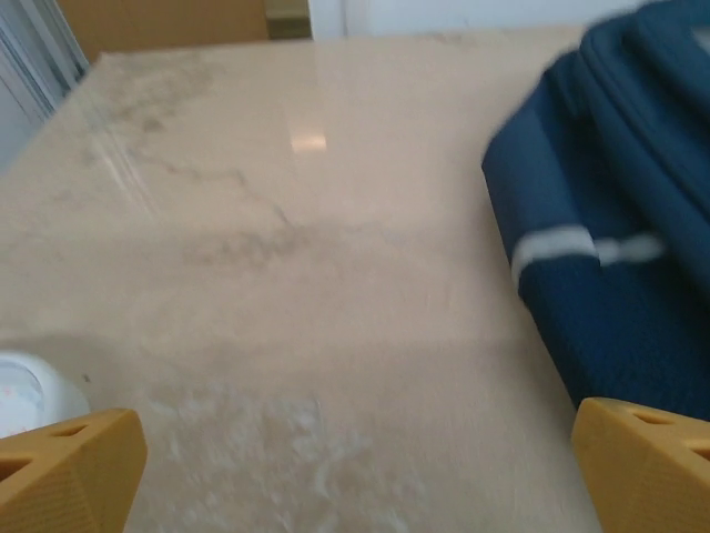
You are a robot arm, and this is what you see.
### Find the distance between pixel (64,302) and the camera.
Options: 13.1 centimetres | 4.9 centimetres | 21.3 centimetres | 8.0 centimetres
21.3 centimetres

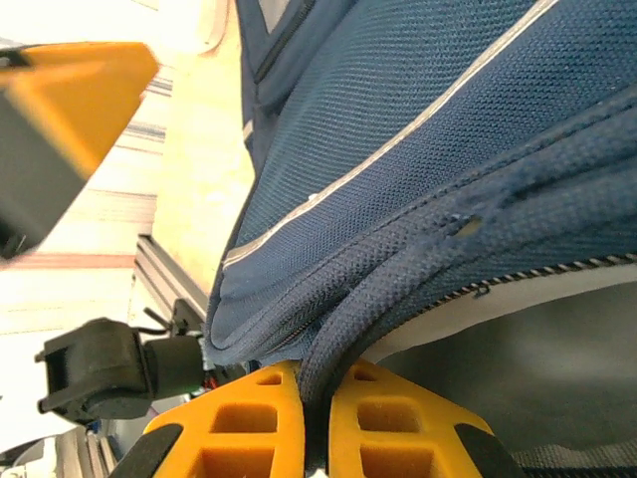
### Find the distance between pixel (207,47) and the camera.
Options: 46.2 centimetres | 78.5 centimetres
46.2 centimetres

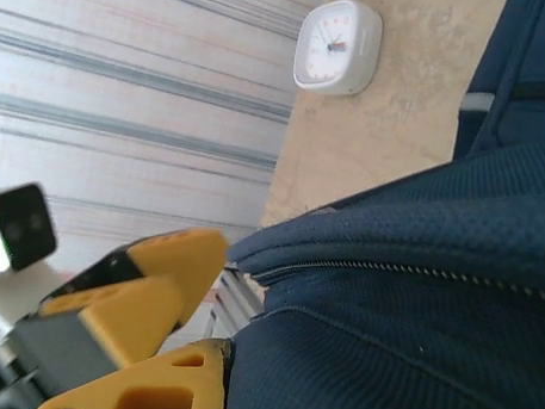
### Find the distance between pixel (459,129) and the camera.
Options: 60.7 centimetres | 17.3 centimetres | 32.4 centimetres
32.4 centimetres

